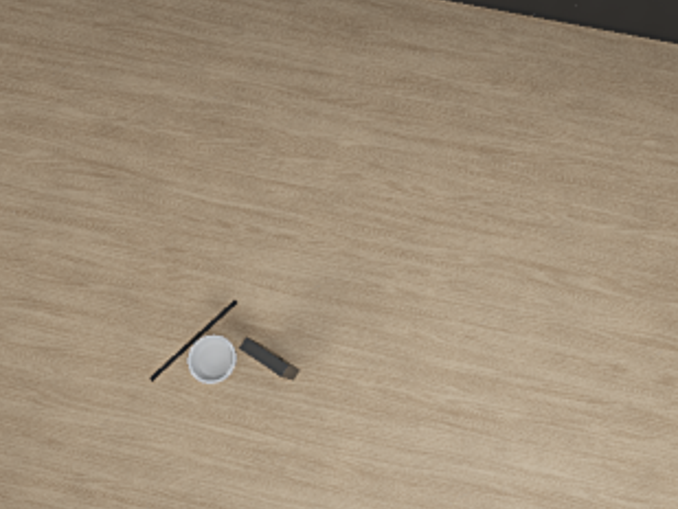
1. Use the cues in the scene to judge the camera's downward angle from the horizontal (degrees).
About 77 deg.
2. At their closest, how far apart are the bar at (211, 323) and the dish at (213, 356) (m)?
About 0.012m.
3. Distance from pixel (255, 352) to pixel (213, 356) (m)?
About 0.171m.
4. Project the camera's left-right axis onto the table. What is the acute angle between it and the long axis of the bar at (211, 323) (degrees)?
About 43 deg.
